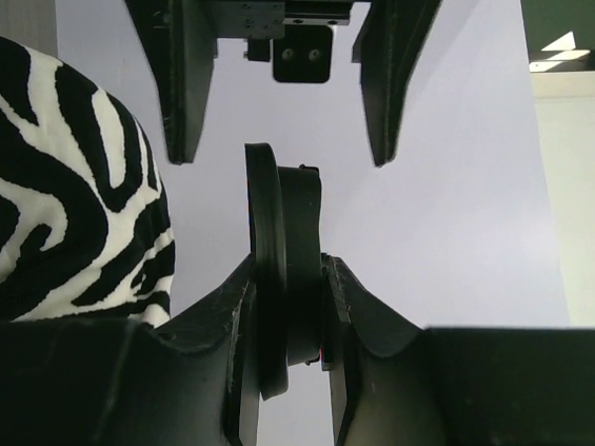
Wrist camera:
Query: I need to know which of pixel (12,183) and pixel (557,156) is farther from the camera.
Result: Pixel (557,156)
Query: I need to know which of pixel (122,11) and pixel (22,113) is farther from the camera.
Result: Pixel (122,11)
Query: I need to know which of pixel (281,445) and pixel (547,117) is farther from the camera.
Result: Pixel (547,117)
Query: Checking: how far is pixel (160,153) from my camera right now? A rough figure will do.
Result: 74 cm
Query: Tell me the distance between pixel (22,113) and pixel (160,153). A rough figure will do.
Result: 34 cm
